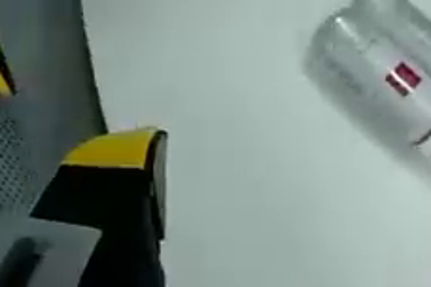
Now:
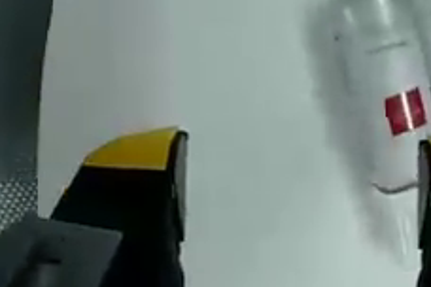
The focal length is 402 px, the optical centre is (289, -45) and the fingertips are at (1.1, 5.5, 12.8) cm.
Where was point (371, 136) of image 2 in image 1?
[390, 108]
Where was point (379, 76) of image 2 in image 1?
[371, 70]
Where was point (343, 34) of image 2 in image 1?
[332, 58]
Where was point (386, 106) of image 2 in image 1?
[389, 83]
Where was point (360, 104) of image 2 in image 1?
[370, 92]
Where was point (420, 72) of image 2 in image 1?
[396, 53]
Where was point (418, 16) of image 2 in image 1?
[374, 21]
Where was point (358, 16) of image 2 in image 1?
[335, 42]
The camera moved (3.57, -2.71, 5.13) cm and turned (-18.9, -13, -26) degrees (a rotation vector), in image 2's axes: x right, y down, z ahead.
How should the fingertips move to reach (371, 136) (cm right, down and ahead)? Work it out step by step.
Match in image 1: (390, 108)
Lens distortion: large, but it mostly cancels out here
Without the rotation = (390, 108) rotated by (18.9, 13, 26) degrees = (429, 25)
Parallax in y = 25 - 136 = -111 px
Pixels from centre = 25 - (-45) = 70 px
Depth = (focal length × move down - pixels from centre × move ahead) / parallax = (402 × (-2.71) - 70 × 5.13) / (-111) = (-1089.42 - 359.1) / (-111) = -1448.52 / (-111) = 13.0 cm
Right of the camera ≈ 2.9 cm
Down from the camera ≈ 6.5 cm
From the fingertips = (right, down, depth) - fingertips = (2.9, 6.5, 13.0) - (1.1, 5.5, 12.8) = (1.8, 1.0, 0.2) cm
If I closed now, would that point be between the fingertips? yes
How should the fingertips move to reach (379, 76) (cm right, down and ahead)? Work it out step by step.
Match in image 1: (371, 70)
Lens distortion: small
Without the rotation = (371, 70) rotated by (18.9, 13, 26) degrees = (431, -14)
Parallax in y = -14 - 76 = -90 px
Pixels from centre = -14 - (-45) = 31 px
Depth = (focal length × move down - pixels from centre × move ahead) / parallax = (402 × (-2.71) - 31 × 5.13) / (-90) = (-1089.42 - 159.03) / (-90) = -1248.45 / (-90) = 13.9 cm
Right of the camera ≈ 3.3 cm
Down from the camera ≈ 4.4 cm
From the fingertips = (right, down, depth) - fingertips = (3.3, 4.4, 13.9) - (1.1, 5.5, 12.8) = (2.2, -1.1, 1.1) cm
If I closed now, would that point be between the fingertips? maybe
